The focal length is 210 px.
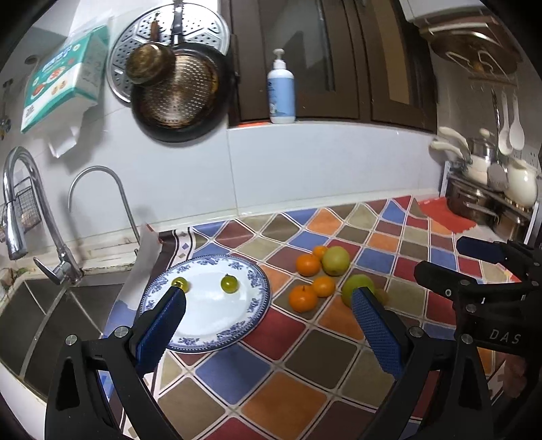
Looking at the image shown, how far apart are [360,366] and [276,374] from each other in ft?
0.33

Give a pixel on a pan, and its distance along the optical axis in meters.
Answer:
(183, 98), 0.315 meters

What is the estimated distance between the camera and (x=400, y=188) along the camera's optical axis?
546 millimetres

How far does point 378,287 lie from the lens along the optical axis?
0.30 m

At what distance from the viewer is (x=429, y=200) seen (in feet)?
1.83

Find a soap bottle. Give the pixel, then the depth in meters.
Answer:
(281,91), 0.385 meters

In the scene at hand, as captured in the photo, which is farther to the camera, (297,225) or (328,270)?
(297,225)

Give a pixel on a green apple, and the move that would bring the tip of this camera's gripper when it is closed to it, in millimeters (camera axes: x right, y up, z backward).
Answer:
(352, 281), offset (116, -37, -135)

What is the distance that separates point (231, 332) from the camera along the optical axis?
245mm

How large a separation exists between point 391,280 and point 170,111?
51.5 cm

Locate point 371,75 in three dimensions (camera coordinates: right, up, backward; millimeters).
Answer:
(305, 458, -433)

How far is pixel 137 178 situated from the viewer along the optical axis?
40.6 centimetres

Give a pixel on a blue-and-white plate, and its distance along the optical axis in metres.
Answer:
[217,325], 0.265 metres

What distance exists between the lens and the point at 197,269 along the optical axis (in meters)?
0.38

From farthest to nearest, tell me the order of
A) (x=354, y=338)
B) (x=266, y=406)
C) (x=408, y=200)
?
1. (x=408, y=200)
2. (x=354, y=338)
3. (x=266, y=406)

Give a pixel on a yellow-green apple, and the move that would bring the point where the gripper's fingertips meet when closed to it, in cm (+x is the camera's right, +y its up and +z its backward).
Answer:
[335,260], offset (11.0, -1.5, -19.3)

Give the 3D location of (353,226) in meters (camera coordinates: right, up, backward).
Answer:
(0.211, 0.008, -0.486)

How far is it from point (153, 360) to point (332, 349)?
22.3cm

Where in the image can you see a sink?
[41, 314]

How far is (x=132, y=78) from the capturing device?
23.4cm

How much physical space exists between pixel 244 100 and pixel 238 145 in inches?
5.30

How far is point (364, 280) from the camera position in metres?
0.26

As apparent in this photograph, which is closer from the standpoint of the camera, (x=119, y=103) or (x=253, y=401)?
(x=253, y=401)
